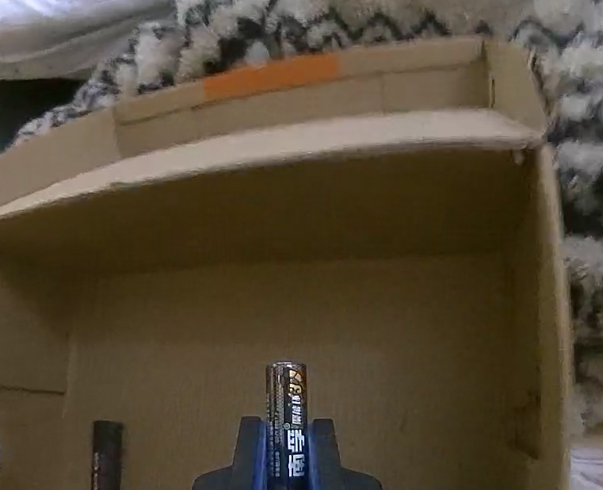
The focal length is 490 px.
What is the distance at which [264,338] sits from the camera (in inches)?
9.57

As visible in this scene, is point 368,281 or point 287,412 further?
point 368,281

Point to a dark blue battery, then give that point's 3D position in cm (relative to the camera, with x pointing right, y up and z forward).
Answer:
[287,436], at (-0.3, -4.5, 10.9)

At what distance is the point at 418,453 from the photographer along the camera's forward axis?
7.98 inches

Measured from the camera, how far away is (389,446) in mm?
208

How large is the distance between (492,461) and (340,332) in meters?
0.096

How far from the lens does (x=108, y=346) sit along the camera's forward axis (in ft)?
0.880

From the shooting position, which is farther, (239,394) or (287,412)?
(239,394)

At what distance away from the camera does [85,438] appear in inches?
10.05

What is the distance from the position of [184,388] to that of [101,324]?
0.071 meters

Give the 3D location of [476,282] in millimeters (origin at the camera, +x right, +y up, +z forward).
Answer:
(83, -17, 219)

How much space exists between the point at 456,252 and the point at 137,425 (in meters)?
0.192

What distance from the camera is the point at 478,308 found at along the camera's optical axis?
0.706 ft

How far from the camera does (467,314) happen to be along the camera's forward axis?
0.709 ft

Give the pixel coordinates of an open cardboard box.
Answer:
(547,317)

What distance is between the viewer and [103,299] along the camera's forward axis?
11.00 inches

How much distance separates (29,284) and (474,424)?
0.250m

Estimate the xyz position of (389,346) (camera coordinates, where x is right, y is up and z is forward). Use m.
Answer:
(0.041, -0.048, 0.223)
